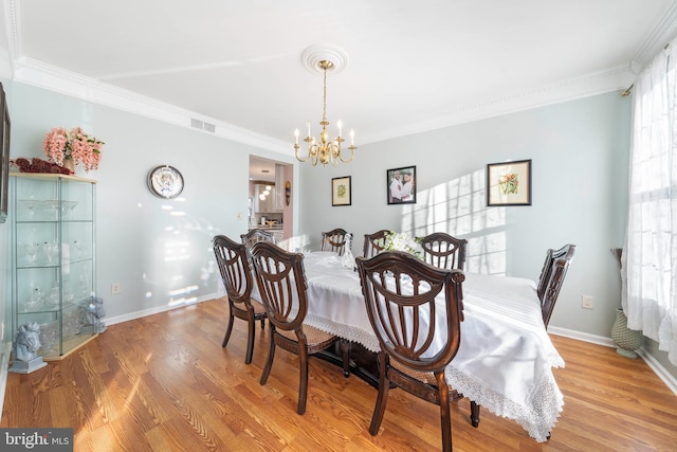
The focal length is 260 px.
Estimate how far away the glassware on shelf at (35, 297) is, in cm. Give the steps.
Opposite edges: (33, 286), (33, 311)
Physical size ≈ 23.1 cm
Size in the image = 311 − 286 = 25 px
Distance = focal length × physical size ÷ size in the image = 260 × 23.1 ÷ 25 = 240.2 cm
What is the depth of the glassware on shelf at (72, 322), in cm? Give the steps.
Opposite edges: (72, 307), (72, 336)
Physical size ≈ 27.5 cm
Size in the image = 336 − 307 = 29 px
Distance = focal length × physical size ÷ size in the image = 260 × 27.5 ÷ 29 = 246.6 cm
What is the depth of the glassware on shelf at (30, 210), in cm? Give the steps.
Opposite edges: (18, 202), (41, 202)
Physical size ≈ 20.4 cm
Size in the image = 41 − 18 = 23 px
Distance = focal length × physical size ÷ size in the image = 260 × 20.4 ÷ 23 = 230.6 cm
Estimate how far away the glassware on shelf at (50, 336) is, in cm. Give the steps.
Opposite edges: (48, 322), (49, 355)
Physical size ≈ 28.5 cm
Size in the image = √((49 − 48)² + (355 − 322)²) = 33 px
Distance = focal length × physical size ÷ size in the image = 260 × 28.5 ÷ 33 = 224.5 cm
